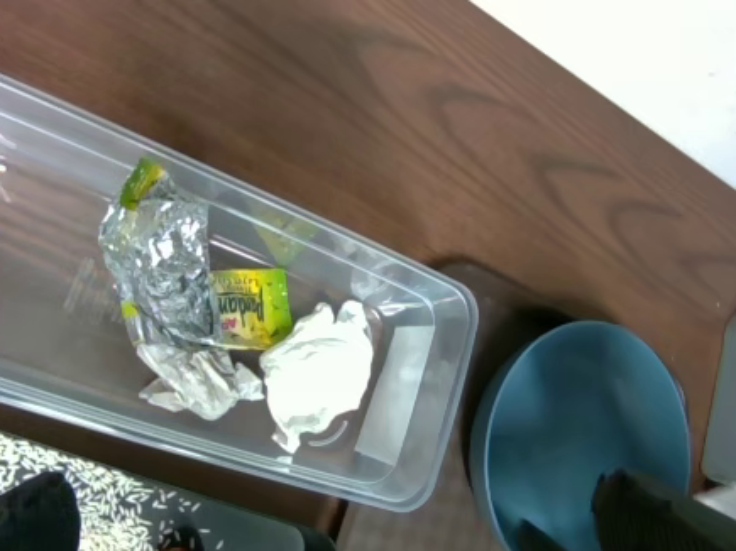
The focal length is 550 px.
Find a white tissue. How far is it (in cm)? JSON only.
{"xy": [315, 365], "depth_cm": 35.2}
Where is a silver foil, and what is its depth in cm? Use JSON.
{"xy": [153, 235], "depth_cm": 27.3}
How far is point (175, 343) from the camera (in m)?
0.304
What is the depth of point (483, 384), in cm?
43.4
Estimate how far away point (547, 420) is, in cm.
45.2
